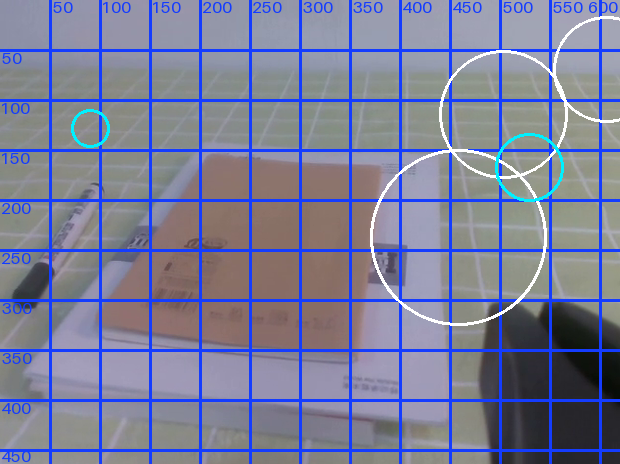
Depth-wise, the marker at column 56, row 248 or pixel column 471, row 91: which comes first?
the marker at column 56, row 248
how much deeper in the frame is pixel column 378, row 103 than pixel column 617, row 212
around 192 mm
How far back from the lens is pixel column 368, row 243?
around 364 mm
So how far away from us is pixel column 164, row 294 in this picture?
around 325 mm
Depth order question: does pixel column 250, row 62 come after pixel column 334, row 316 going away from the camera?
yes
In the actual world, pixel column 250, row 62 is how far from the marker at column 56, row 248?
around 399 mm
